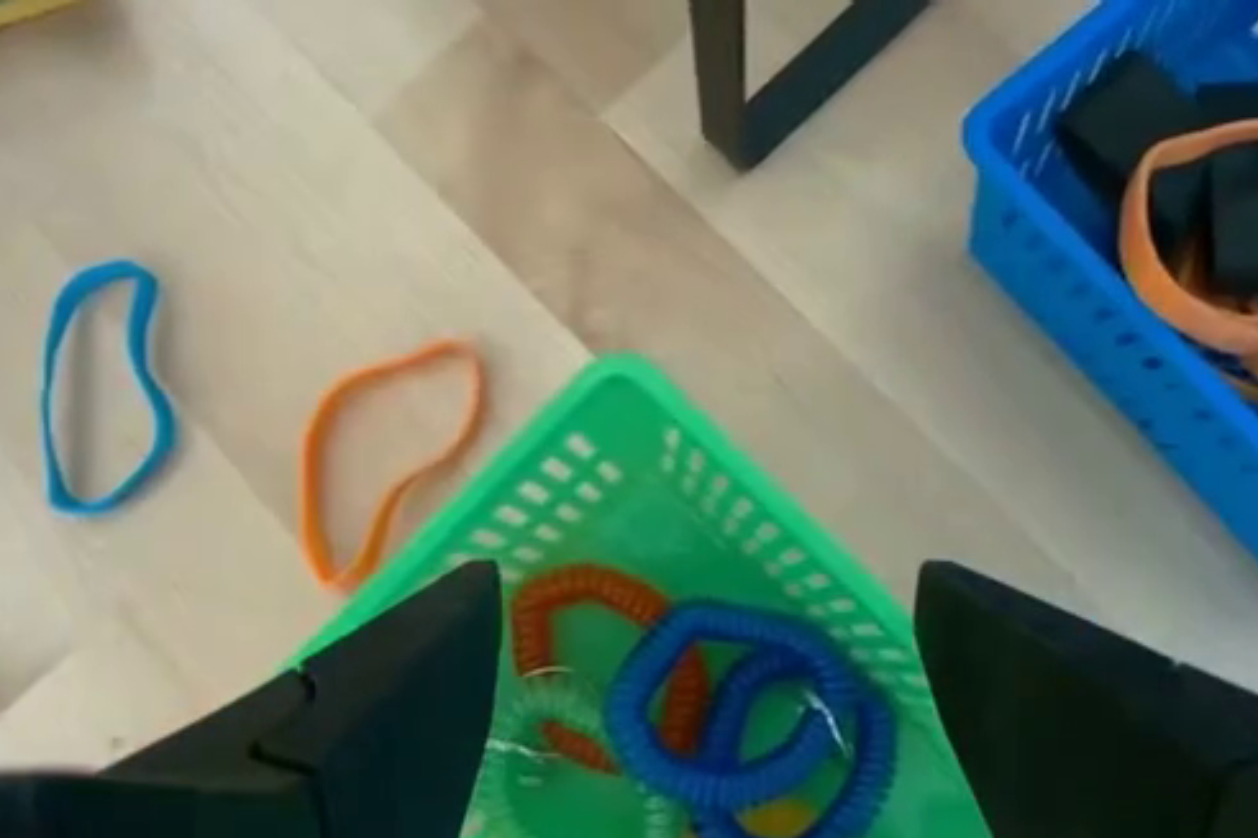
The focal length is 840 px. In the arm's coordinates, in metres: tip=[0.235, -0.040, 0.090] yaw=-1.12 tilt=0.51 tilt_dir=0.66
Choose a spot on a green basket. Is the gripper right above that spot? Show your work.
Green basket: at (646, 462)
Going straight down, the gripper lands at: (732, 588)
Offset right in the image ~ -0.021 m
Offset up in the image ~ 0.031 m
Image right, in the arm's axes = (cos(yaw), sin(yaw)) = (cos(-1.12), sin(-1.12)) = (0.436, -0.900)
Image up, in the arm's axes = (-sin(yaw), cos(yaw)) = (0.900, 0.436)
Move = offset right * image right + offset up * image up = -0.021 * (0.436, -0.900) + 0.031 * (0.900, 0.436) = (0.019, 0.032) m
Goal = tip + move = (0.235, -0.040) + (0.019, 0.032) = (0.254, -0.008) m
Distance to move = sqrt(0.019**2 + 0.032**2) = 0.037 m
Lined up (within 0.02 m)? 0.037 >= 0.02, so no
